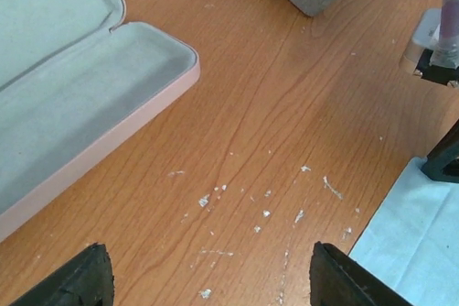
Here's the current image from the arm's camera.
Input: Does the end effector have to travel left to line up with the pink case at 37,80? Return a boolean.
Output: true
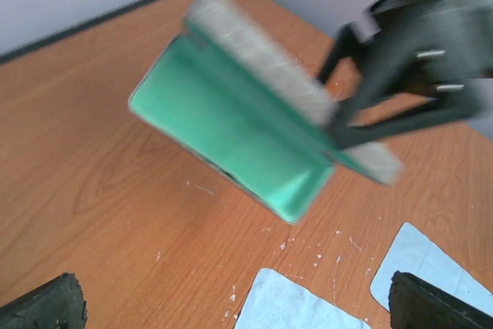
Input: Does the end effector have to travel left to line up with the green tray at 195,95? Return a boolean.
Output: true
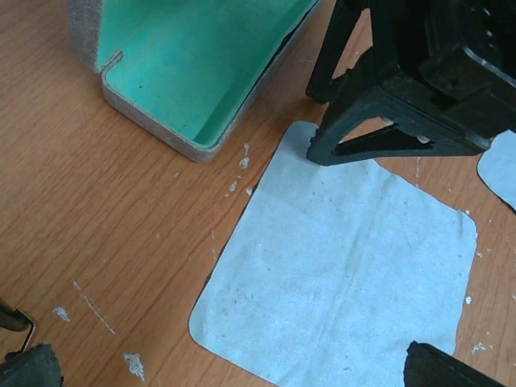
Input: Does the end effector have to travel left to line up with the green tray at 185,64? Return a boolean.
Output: true
